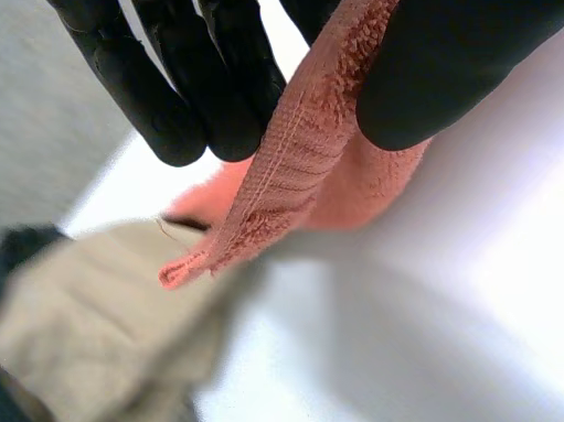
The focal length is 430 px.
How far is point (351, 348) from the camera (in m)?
0.251
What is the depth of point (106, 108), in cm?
67.9
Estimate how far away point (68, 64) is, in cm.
63.0
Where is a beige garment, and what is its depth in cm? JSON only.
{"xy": [110, 348], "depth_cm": 27.1}
